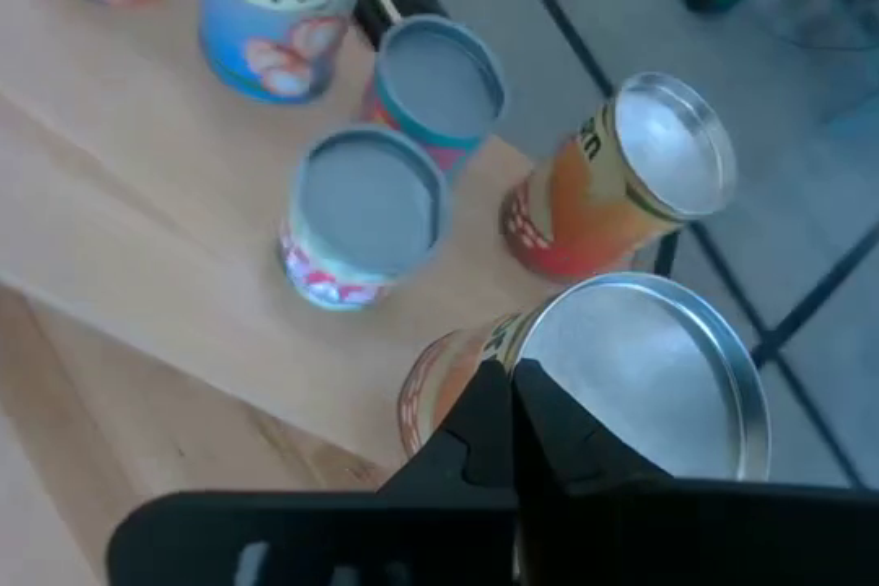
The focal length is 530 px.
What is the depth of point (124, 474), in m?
0.32
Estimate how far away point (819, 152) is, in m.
2.36
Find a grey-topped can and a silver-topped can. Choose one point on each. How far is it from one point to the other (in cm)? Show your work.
Grey-topped can: at (437, 88), depth ≈ 25.7 cm
Silver-topped can: at (365, 227), depth ≈ 20.2 cm
Gap in the image plane ≈ 7.9 cm
Depth gap = 25.7 - 20.2 = 5.5 cm
Distance = √(gap in the image plane² + depth gap²) = √(7.9² + 5.5²) = 9.6 cm
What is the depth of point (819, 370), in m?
1.90
